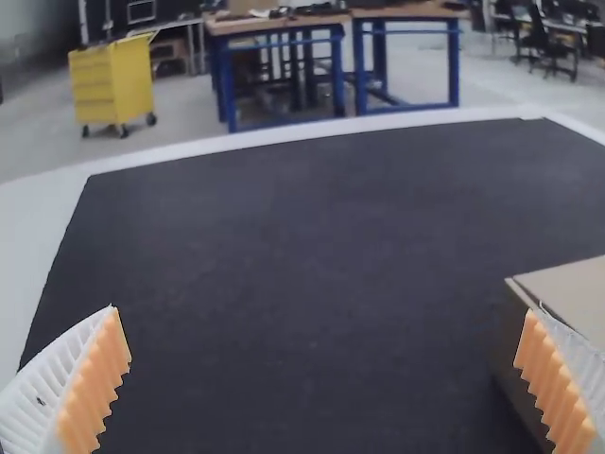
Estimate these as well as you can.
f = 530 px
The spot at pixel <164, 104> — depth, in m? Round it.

5.59

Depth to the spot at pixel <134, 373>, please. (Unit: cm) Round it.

41

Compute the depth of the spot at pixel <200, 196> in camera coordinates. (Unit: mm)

760

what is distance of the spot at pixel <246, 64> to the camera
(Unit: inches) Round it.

190

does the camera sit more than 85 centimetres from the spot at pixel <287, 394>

no

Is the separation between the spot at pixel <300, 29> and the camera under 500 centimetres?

yes

